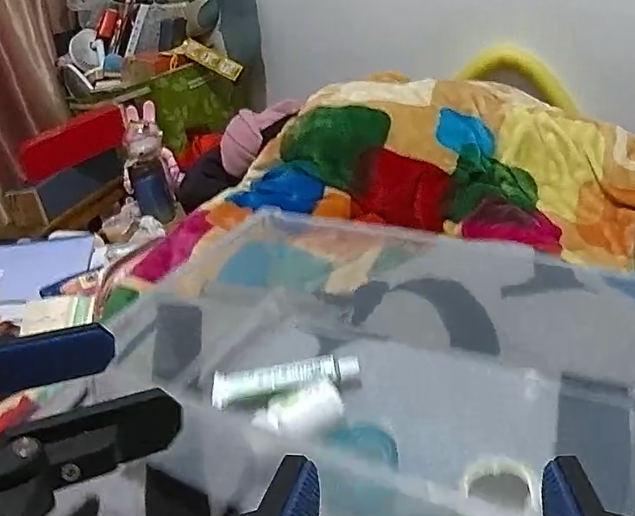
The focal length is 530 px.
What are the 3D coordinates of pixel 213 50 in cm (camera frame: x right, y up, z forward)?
(-37.9, 71.6, 172.7)

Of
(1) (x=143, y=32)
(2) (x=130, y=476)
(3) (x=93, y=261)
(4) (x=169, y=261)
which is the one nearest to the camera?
(2) (x=130, y=476)

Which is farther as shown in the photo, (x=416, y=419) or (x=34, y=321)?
(x=34, y=321)

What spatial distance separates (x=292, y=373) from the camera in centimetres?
29.2

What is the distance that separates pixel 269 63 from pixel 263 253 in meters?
1.739

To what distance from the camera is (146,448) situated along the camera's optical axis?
0.138 meters

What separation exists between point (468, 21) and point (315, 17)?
53.3 centimetres

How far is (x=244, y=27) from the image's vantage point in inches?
68.99

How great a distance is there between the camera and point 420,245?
29.0 centimetres

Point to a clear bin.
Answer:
(610, 362)

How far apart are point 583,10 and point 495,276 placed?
145.8 cm

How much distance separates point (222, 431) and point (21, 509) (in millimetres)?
103

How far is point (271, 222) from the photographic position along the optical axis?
1.125 feet

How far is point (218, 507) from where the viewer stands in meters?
0.235

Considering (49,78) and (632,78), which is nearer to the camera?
(632,78)

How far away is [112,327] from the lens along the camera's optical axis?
251mm

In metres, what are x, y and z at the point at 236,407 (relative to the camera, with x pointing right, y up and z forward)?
(-0.047, -0.082, 0.290)

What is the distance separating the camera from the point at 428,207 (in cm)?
73.0
